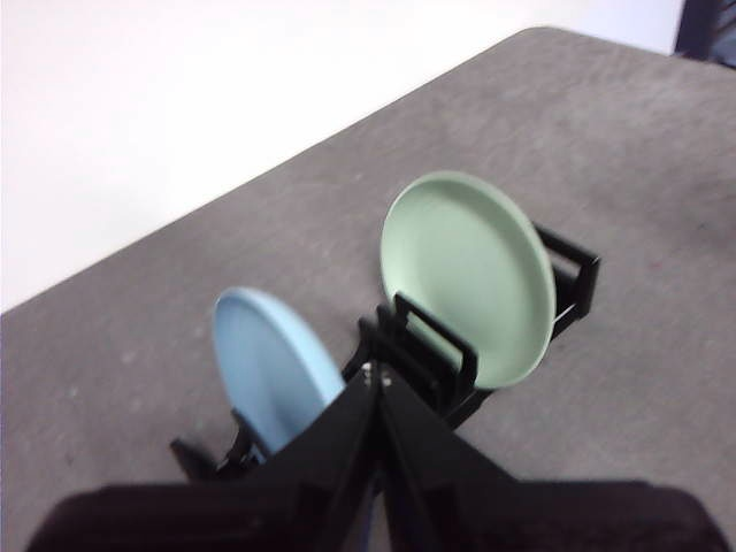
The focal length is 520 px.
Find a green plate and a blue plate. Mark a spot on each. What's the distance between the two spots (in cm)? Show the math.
Green plate: pixel (464, 253), depth: about 47.7 cm
Blue plate: pixel (282, 378), depth: about 43.5 cm
Offset in the image plane: about 19.1 cm
Depth offset = 47.7 - 43.5 = 4.2 cm
Distance = sqrt(offset in the image plane^2 + depth offset^2) = sqrt(19.1^2 + 4.2^2) = 19.6 cm
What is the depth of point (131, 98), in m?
0.65
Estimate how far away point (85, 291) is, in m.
0.69
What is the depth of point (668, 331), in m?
0.52
